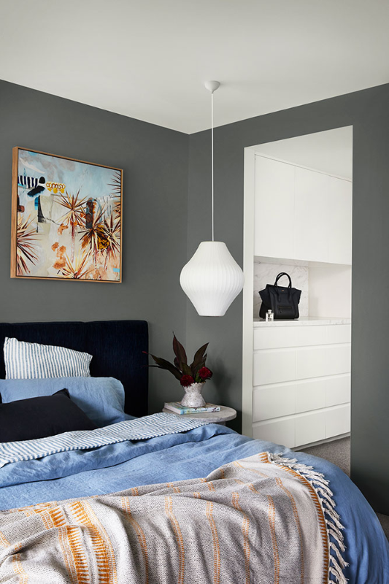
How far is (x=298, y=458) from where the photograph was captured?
7.43ft

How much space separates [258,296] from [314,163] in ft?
4.15

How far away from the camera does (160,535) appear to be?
151 cm

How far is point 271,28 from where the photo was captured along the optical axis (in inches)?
101

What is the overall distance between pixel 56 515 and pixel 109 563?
0.27 m

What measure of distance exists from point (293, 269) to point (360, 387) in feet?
6.95

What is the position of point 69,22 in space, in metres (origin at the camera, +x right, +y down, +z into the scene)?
(-0.59, -1.27, 2.53)

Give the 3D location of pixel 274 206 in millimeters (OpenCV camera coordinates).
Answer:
(649, -699, 4367)

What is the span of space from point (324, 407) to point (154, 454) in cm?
273

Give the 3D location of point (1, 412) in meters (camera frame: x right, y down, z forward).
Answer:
(-0.91, 0.57, 2.53)

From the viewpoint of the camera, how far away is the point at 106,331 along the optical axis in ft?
12.1

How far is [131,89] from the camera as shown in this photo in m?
3.38

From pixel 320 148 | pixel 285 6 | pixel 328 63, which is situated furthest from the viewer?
pixel 320 148

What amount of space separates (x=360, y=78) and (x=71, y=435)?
8.45ft

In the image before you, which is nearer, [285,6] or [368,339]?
[285,6]

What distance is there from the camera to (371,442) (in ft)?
11.0

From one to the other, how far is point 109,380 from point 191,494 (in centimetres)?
158

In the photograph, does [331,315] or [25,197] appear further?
[331,315]

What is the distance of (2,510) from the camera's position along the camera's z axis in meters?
1.79

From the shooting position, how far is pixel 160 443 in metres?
2.48

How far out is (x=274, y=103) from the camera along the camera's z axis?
3.63 meters

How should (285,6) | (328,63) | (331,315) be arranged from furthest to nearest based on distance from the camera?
(331,315), (328,63), (285,6)

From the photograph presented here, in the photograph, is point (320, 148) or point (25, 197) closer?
point (25, 197)
